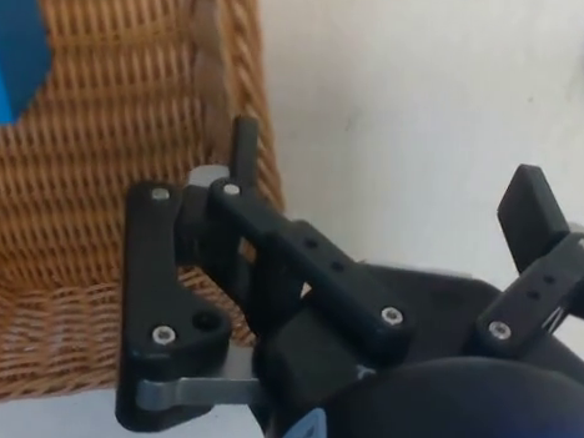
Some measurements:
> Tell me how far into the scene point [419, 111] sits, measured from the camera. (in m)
Somewhere near 0.360 m.
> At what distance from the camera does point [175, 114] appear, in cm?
Looks like 34.4 cm.
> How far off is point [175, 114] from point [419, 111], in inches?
My estimate is 4.5 in.
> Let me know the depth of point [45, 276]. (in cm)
It's 40.3 cm away.
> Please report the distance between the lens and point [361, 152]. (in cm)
The depth is 37.4 cm.
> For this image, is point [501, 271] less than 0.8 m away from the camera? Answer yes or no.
yes
